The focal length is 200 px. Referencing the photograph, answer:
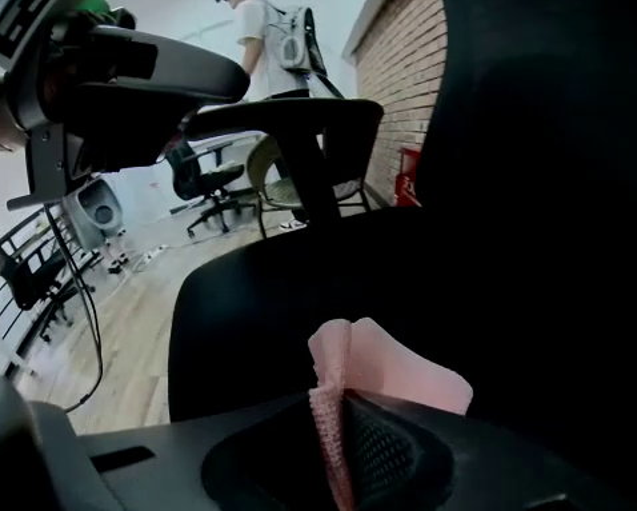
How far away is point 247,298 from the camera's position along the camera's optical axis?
0.665 feet

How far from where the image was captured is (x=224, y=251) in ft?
4.506

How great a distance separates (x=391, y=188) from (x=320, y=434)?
1519 millimetres

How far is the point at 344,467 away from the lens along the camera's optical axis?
0.243ft

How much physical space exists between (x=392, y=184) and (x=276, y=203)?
37.53 inches

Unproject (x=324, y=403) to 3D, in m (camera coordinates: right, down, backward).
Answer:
(0.002, 0.074, -0.084)

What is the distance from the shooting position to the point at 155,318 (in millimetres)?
880

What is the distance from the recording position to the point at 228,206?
6.355 feet

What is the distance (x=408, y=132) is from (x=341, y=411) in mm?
1269

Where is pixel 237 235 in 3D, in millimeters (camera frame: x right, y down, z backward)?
(-644, -170, -1576)

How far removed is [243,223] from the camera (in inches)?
70.07

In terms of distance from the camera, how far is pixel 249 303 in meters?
0.198

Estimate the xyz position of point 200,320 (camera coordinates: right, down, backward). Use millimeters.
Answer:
(-123, 64, -185)

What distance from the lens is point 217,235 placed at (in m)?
1.659

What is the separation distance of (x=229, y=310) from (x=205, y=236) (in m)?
1.755

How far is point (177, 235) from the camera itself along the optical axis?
1.877 m
